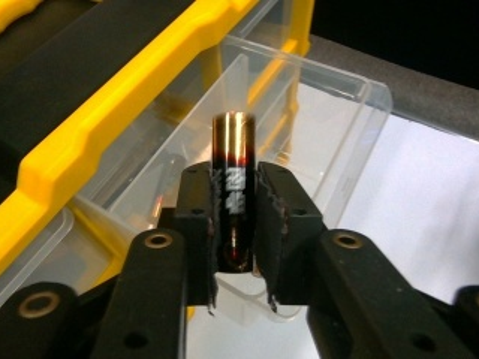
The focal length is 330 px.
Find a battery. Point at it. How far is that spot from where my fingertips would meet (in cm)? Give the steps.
Where the fingertips would meet: pixel (231, 201), depth ≈ 11.4 cm
Battery: pixel (232, 123), depth ≈ 8.8 cm
Forward = object depth - fingertip depth = 8.8 - 11.4 = -2.6 cm
Right of the fingertips ≈ -0.2 cm
Down from the fingertips ≈ -2.3 cm
Total distance = sqrt(forward^2 + right^2 + down^2) = sqrt((-2.6)^2 + (-0.2)^2 + (-2.3)^2) = 3.5 cm
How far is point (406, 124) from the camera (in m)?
0.49
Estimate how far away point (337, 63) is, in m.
1.32
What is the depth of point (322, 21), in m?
1.31
